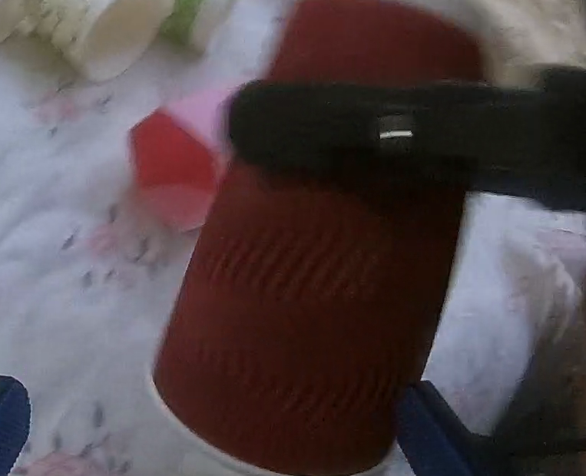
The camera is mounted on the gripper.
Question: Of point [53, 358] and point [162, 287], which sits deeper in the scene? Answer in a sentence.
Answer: Comparing point [53, 358] with point [162, 287], the object at greater depth is point [162, 287].

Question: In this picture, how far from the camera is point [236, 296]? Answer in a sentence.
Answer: The estimated depth of point [236, 296] from the camera is 108 millimeters.

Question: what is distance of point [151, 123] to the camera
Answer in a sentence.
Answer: The scene depth at point [151, 123] is 219 millimeters.

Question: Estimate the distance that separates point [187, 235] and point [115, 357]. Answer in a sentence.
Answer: In the real scene, point [187, 235] and point [115, 357] are separated by 80 millimeters, point to point.

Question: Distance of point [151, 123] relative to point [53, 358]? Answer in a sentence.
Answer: Measured point to point, point [53, 358] and point [151, 123] are 122 millimeters apart.

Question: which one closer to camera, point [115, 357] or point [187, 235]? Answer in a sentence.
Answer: When point [115, 357] and point [187, 235] are compared by distance to the camera, the closer is point [115, 357].

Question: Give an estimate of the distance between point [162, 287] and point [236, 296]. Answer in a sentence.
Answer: Going straight from point [162, 287] to point [236, 296] covers 139 millimeters.

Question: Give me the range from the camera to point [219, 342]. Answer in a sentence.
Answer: Point [219, 342] appears at a camera distance of 109 millimeters.

